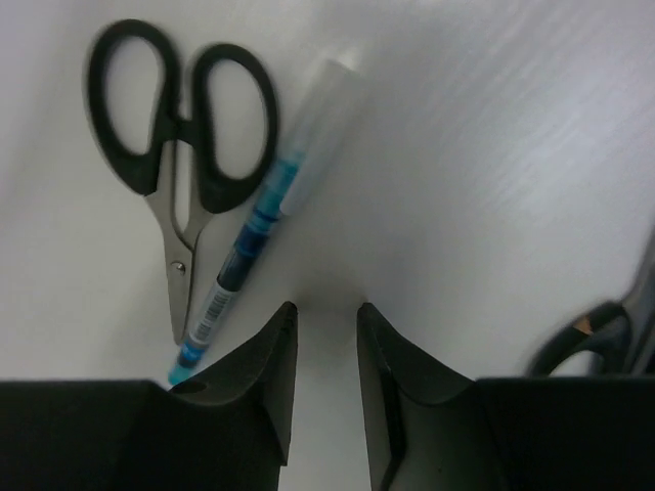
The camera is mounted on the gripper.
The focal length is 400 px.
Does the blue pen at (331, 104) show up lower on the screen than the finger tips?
No.
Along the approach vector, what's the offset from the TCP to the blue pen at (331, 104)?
The blue pen at (331, 104): 2.8 centimetres.
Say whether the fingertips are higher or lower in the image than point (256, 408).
The fingertips are higher in the image.
